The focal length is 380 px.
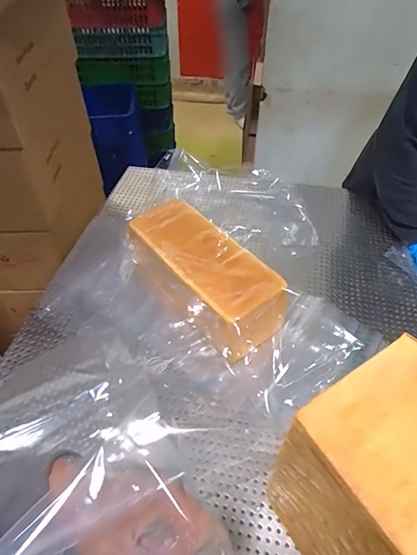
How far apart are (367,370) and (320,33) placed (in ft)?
4.916

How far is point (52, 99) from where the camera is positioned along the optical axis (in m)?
1.019

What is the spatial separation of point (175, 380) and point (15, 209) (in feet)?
2.451

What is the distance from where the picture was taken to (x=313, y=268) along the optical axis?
86.7cm

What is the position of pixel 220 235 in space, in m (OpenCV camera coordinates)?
(0.023, -0.086, 0.771)

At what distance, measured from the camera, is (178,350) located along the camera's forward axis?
0.734 metres

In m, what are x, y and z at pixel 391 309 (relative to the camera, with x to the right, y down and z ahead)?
(0.388, 0.068, 0.806)

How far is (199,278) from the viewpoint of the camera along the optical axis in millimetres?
701

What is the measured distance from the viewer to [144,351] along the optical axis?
725mm

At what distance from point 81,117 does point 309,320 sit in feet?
3.204

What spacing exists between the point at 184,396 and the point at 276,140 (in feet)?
4.549

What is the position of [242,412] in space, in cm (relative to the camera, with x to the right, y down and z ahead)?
(5.8, 23.0, 64.5)

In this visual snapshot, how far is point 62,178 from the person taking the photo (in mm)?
1179

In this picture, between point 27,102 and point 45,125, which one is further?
point 45,125

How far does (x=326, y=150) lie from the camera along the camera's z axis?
5.687ft

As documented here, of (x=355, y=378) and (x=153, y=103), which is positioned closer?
(x=355, y=378)

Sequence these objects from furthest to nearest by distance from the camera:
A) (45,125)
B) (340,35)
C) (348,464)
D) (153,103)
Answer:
(153,103), (340,35), (45,125), (348,464)

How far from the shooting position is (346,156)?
68.07 inches

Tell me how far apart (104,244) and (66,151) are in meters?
0.427

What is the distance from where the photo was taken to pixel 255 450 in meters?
0.610

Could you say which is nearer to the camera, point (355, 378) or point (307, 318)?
point (355, 378)

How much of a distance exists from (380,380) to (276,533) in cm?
36.2

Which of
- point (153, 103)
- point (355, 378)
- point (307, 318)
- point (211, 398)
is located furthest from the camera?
point (153, 103)
